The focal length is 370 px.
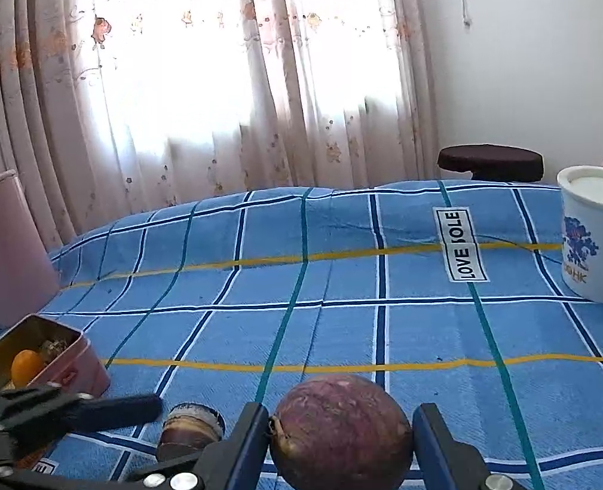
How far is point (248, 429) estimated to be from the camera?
0.094 m

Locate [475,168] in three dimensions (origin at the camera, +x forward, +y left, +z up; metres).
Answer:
(1.767, -0.899, 0.441)

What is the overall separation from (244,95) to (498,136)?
1.641 meters

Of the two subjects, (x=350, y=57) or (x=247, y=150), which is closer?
(x=247, y=150)

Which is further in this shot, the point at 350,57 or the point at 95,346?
the point at 350,57

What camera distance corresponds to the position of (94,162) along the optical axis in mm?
1010

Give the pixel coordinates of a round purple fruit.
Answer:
(342, 441)

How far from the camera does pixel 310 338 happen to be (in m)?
0.259

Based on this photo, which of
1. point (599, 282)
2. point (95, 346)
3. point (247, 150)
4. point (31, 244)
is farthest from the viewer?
point (247, 150)

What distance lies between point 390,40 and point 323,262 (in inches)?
80.71

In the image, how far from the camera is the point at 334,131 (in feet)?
5.701

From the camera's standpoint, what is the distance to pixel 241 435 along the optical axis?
92 mm

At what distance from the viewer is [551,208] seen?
0.315m

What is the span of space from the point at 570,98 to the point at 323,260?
2239mm

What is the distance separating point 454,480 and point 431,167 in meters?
2.454

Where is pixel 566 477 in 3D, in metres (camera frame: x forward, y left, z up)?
(0.109, -0.122, -0.101)

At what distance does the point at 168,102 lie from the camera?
1.189 metres

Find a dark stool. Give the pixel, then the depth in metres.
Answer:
[490, 161], 1.696 metres

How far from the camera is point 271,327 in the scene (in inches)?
11.10
